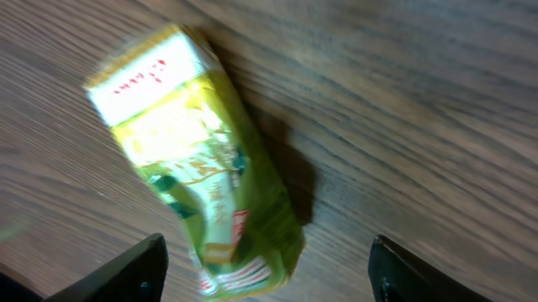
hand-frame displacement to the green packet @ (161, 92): 1.5 in to the left; 1.9 in up; 1.2 in forward
